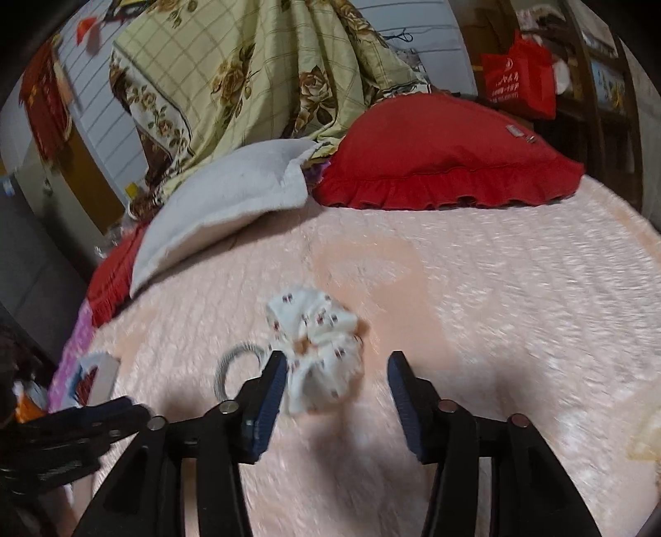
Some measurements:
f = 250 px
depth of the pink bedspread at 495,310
15.8 cm

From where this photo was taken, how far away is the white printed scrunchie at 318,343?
15.9 cm

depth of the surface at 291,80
58.0 cm

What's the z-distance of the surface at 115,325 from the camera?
39.4 cm

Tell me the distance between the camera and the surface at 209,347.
24.1 cm

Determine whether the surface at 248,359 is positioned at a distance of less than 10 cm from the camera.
no

